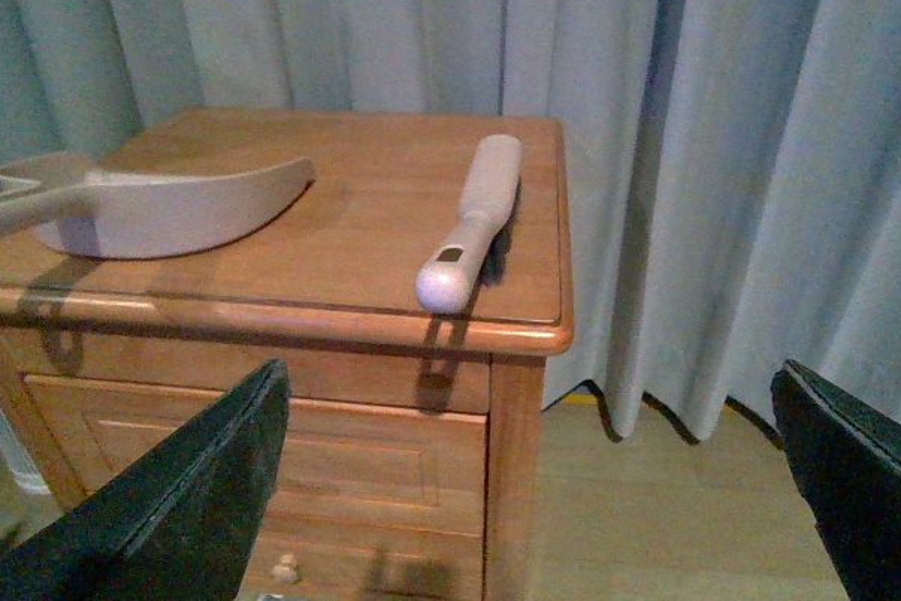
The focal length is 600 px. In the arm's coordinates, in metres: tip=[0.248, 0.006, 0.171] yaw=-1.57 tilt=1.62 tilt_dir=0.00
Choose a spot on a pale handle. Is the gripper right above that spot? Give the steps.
Pale handle: pixel (35, 208)
Where the gripper would land: below the image
Offset right in the image ~ -0.280 m
Offset up in the image ~ 0.249 m
Image right, in the arm's axes = (cos(yaw), sin(yaw)) = (cos(-1.57), sin(-1.57)) = (0.001, -1.000)
Image up, in the arm's axes = (-sin(yaw), cos(yaw)) = (1.000, 0.001)
Move = offset right * image right + offset up * image up = -0.280 * (0.001, -1.000) + 0.249 * (1.000, 0.001) = (0.249, 0.280) m
Goal = tip + move = (0.248, 0.006) + (0.249, 0.280) = (0.497, 0.286) m
Length of the move = sqrt(0.249**2 + 0.280**2) = 0.375 m
Lined up (within 0.02 m)? 0.375 >= 0.02, so no
